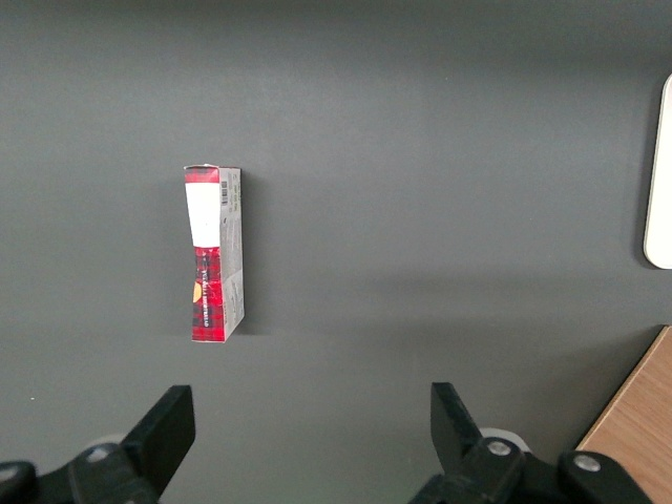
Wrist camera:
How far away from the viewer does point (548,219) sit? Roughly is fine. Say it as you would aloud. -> Fifty-four centimetres
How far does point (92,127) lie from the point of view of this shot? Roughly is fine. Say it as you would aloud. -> Fifty-one centimetres
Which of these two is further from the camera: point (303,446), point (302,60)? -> Point (303,446)
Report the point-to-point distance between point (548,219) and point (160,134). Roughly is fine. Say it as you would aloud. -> Fifty-two centimetres
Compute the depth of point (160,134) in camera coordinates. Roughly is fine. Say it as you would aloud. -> Fifty-one centimetres
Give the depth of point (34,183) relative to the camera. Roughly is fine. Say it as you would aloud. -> Fifty-three centimetres
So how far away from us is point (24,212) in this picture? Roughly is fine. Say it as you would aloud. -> Fifty-four centimetres
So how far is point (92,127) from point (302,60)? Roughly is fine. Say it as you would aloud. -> Twenty-eight centimetres
